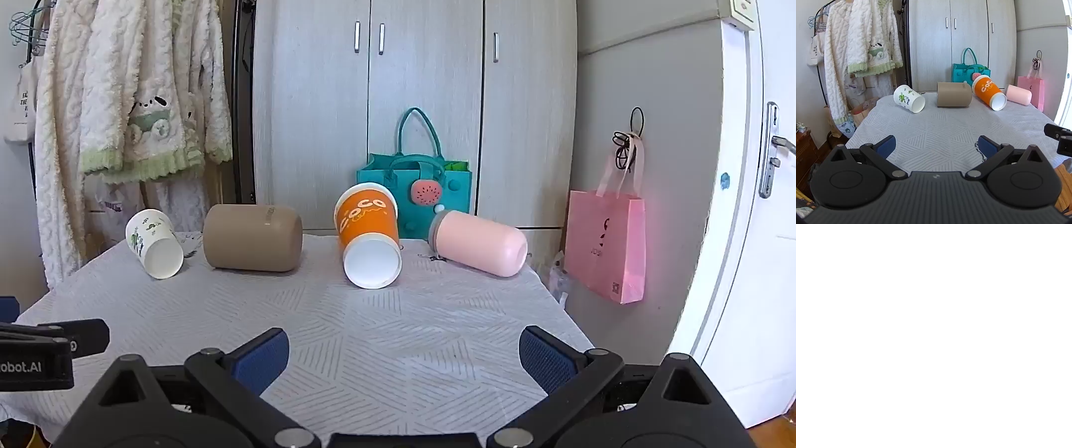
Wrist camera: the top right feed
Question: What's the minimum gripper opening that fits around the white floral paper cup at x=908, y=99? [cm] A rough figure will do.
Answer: Approx. 6 cm.

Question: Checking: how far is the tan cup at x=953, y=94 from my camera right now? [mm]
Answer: Approx. 369 mm.

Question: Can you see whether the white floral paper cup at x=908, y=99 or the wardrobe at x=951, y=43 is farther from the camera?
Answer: The wardrobe.

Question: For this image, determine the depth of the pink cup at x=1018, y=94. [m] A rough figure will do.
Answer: Approx. 0.41 m.

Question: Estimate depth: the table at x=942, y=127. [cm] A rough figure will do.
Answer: Approx. 30 cm.

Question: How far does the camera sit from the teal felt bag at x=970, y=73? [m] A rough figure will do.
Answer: Approx. 0.90 m.

